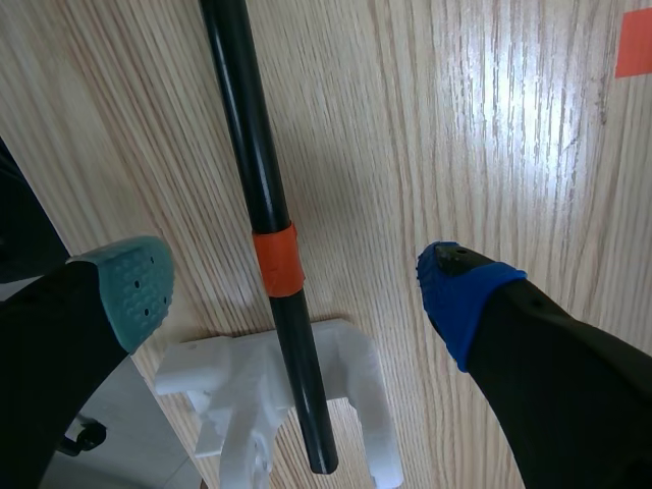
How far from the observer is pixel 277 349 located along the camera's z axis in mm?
158

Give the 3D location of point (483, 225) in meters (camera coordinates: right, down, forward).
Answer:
(0.056, -0.006, 0.146)

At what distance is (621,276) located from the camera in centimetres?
15.7

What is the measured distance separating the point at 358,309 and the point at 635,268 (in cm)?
11.1

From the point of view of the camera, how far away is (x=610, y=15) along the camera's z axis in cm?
11.6

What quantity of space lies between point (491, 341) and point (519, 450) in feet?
0.073

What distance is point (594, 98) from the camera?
12.7 centimetres

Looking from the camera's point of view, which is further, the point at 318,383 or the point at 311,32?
the point at 318,383

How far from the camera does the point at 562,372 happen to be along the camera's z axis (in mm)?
69

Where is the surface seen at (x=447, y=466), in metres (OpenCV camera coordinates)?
(0.061, 0.119, 0.209)

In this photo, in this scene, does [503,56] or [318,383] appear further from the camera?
[318,383]

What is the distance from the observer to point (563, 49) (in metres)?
0.120

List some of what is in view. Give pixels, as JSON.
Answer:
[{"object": "single orange band", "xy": [278, 261]}]

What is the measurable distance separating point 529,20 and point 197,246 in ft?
0.428

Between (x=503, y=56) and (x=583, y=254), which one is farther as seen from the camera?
(x=583, y=254)

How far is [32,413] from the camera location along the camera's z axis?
7.4 cm

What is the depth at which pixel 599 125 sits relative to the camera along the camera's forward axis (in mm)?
131

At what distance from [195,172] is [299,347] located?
68mm
